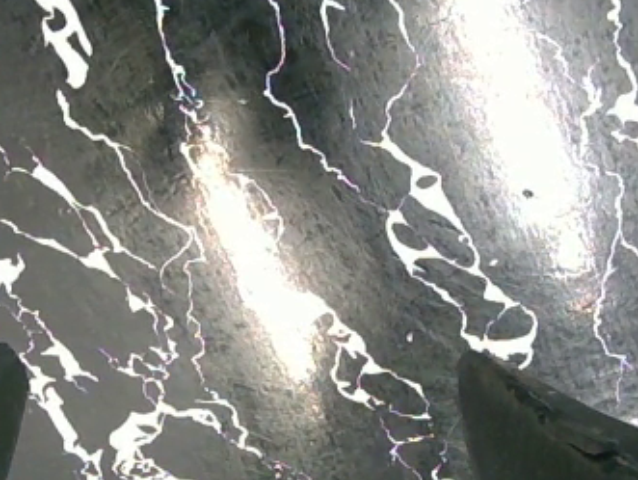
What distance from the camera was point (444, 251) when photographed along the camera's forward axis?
0.863ft

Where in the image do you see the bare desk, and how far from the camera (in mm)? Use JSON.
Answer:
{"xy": [270, 184], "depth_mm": 253}

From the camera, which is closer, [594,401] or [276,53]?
[276,53]

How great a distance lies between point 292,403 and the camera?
0.920 ft

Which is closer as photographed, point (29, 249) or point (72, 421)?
point (29, 249)

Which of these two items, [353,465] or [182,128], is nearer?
[182,128]

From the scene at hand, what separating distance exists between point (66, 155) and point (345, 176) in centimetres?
9.4

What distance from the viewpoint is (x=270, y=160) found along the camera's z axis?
25.1 cm

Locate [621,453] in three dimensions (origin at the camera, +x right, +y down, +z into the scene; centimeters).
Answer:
(3.7, 2.6, 9.5)

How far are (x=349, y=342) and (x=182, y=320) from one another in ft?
0.200

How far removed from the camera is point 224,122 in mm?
246

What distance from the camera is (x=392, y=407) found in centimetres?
28.2

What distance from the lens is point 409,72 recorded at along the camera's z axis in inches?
9.58

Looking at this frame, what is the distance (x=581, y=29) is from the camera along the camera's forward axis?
0.792ft

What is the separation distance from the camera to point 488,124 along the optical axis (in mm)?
249

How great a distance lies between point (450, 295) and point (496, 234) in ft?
0.087

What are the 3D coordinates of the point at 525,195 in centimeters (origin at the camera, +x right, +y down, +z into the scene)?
(6.8, -1.5, 25.8)

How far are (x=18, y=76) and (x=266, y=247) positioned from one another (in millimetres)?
100
